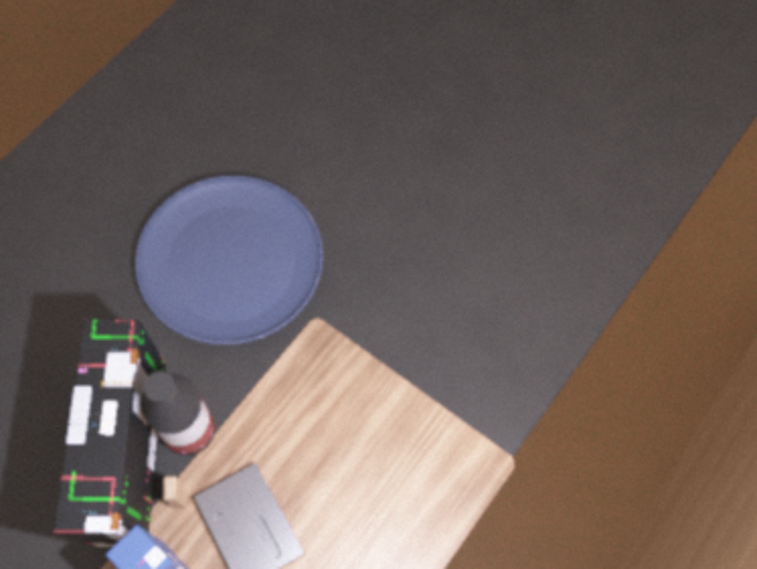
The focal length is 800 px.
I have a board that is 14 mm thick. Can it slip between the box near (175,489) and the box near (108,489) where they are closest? yes
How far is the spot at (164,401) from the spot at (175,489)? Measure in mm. 123 mm
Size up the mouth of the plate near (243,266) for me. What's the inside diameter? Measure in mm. 228 mm
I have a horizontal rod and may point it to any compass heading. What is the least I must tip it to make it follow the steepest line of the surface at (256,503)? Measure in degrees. 0 deg
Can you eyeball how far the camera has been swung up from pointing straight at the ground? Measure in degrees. 25 deg
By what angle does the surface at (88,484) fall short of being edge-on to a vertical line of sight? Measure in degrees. 90 deg
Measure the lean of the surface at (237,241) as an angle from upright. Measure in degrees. 90 deg
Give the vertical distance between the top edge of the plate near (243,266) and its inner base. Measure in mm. 18 mm
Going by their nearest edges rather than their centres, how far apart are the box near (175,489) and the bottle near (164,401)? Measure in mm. 36 mm
